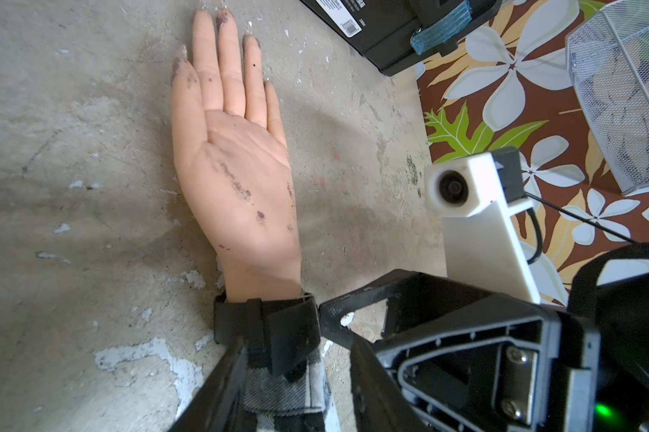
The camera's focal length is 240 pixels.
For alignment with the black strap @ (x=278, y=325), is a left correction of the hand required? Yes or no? Yes.
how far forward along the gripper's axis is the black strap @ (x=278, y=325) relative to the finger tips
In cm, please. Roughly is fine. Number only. 2
